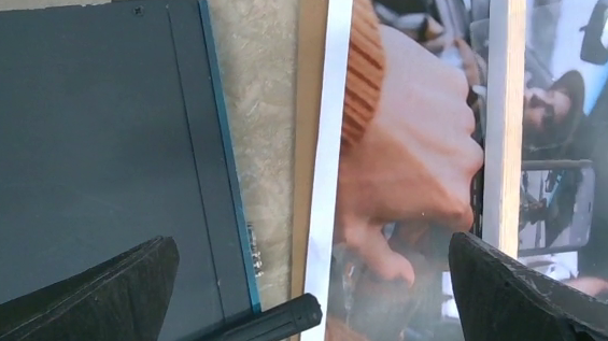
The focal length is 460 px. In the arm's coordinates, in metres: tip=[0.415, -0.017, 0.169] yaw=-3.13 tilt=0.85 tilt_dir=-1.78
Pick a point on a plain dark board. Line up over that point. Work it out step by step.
Plain dark board: at (50, 130)
Where the gripper would land: (265, 202)
Gap right in the image ≈ -0.110 m
Gap up in the image ≈ 0.040 m
Image right, in the arm's axes = (cos(yaw), sin(yaw)) = (cos(-3.13), sin(-3.13)) = (-1.000, -0.012)
Image up, in the arm's axes = (-sin(yaw), cos(yaw)) = (0.012, -1.000)
Move = gap right × image right + gap up × image up = -0.110 × (-1.000, -0.012) + 0.040 × (0.012, -1.000) = (0.110, -0.039) m
New position = tip + move = (0.415, -0.017) + (0.110, -0.039) = (0.525, -0.056) m
Length of the move = √(0.110² + (-0.039)²) = 0.117 m
Lined up already (within 0.02 m)? 0.117 ≥ 0.02, so no
